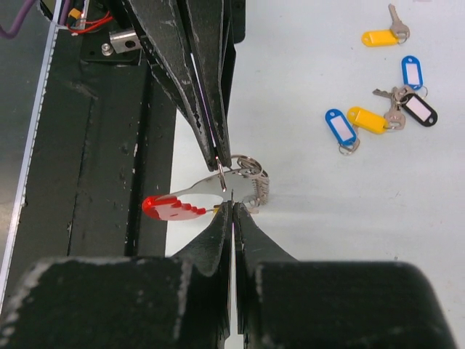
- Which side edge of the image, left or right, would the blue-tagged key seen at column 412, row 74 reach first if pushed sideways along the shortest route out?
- right
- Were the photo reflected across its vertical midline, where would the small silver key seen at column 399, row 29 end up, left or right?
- left
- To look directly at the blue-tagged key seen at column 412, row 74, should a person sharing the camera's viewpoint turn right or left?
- right
